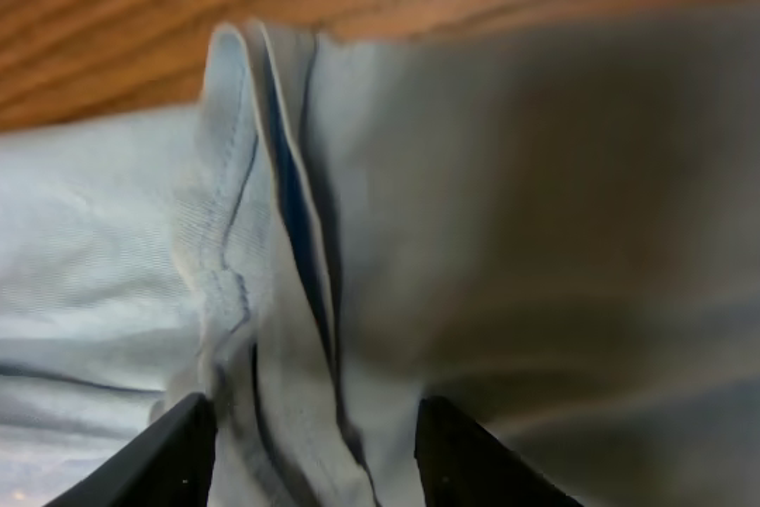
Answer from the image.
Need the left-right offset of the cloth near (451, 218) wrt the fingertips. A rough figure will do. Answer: 3cm right.
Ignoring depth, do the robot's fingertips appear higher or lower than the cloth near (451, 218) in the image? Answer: Lower.
